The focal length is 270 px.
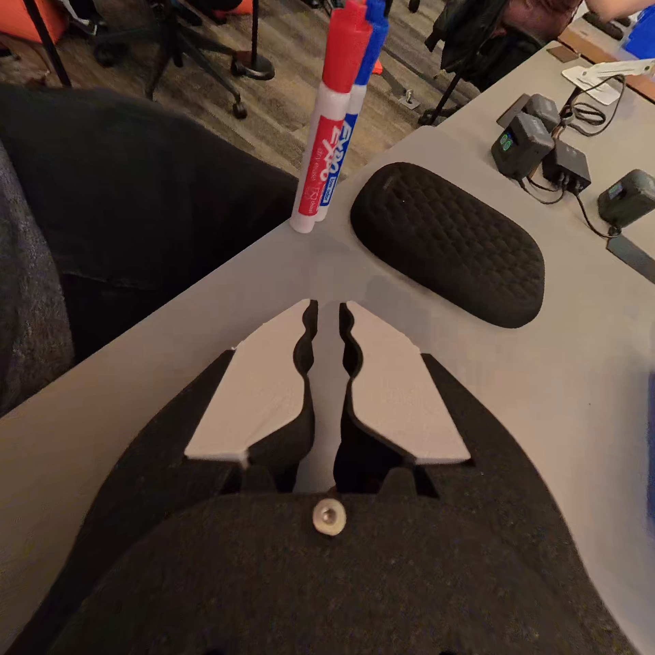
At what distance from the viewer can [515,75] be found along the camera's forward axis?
2.303 feet

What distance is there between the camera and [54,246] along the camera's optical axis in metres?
0.185

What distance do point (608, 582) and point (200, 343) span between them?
276 millimetres

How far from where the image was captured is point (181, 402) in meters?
0.074

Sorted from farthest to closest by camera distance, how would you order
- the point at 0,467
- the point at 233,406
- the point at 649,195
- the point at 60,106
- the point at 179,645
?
the point at 649,195
the point at 60,106
the point at 0,467
the point at 233,406
the point at 179,645

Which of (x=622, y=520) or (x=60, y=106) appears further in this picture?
(x=60, y=106)

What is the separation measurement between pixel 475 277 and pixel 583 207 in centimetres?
41.0

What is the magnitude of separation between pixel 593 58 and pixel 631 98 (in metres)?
0.230

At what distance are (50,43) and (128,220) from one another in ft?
4.300

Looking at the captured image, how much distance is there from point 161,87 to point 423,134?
1.630m

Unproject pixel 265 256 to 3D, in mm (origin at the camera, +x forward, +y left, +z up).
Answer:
(196, 44, 50)

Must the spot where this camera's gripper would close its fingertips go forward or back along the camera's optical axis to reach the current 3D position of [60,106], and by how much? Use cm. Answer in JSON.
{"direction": "forward", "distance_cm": 8.1}

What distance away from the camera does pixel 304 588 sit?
0.135 ft

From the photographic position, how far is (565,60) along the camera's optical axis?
89.4 cm

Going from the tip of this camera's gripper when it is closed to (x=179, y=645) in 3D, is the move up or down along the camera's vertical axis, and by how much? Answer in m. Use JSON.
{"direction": "down", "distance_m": 0.053}

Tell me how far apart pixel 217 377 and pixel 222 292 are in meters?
0.105

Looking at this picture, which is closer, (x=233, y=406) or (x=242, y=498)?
(x=242, y=498)

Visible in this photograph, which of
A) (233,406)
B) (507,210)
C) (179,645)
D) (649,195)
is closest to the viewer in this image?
(179,645)

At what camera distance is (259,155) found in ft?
4.332

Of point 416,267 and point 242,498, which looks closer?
point 242,498

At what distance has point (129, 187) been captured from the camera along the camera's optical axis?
0.227 metres

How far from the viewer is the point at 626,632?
15.2cm

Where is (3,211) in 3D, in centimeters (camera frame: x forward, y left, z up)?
(16.8, 19.7, 7.1)

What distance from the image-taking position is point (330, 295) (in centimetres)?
19.6

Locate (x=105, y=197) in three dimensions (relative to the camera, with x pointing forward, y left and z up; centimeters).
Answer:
(21.5, 17.3, 10.2)

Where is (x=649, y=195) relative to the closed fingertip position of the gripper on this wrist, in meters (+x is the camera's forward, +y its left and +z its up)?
(0.283, -0.497, 0.193)

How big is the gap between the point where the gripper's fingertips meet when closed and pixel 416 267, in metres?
0.107
